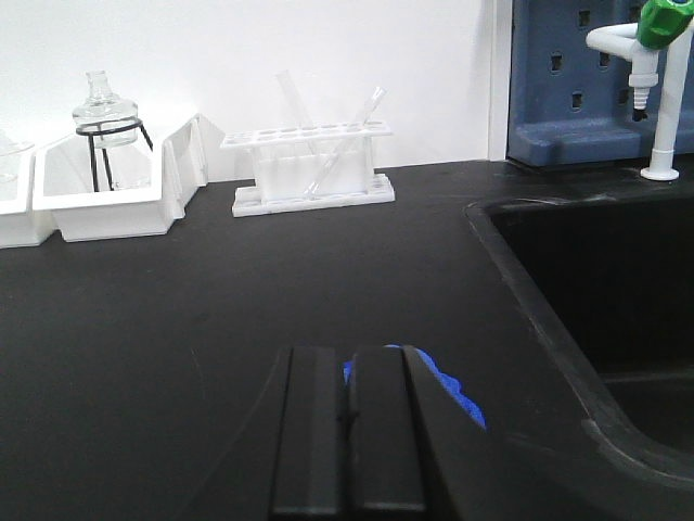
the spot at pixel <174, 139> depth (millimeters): 696
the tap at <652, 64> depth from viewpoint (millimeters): 494
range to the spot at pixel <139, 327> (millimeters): 478
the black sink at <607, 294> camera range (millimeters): 691
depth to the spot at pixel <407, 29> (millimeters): 767
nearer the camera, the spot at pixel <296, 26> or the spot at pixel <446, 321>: spot at pixel <446, 321>
